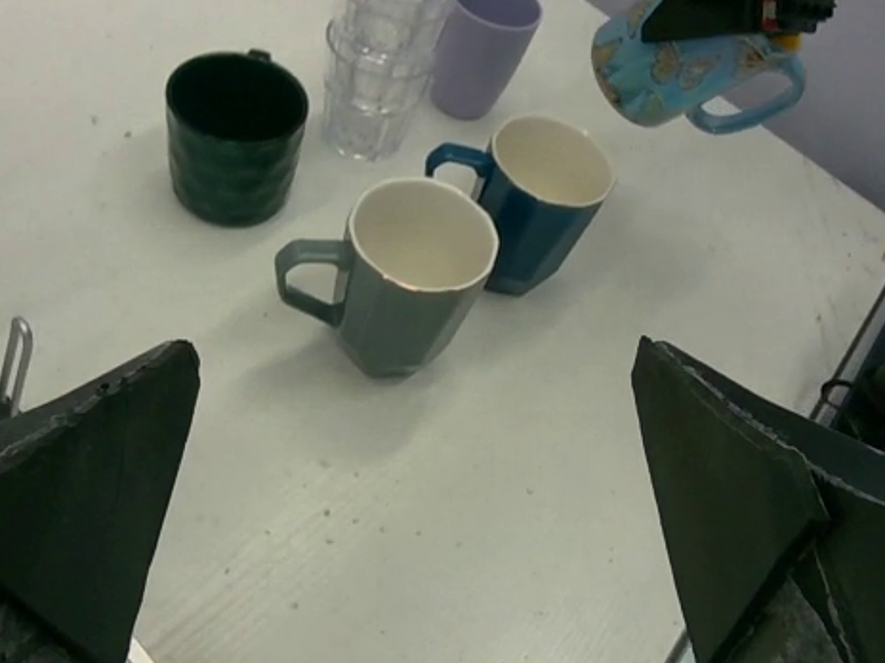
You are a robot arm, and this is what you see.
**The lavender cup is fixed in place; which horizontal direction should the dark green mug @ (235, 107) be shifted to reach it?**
right

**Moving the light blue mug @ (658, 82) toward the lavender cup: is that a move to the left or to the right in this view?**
left

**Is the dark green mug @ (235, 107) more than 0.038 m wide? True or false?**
True

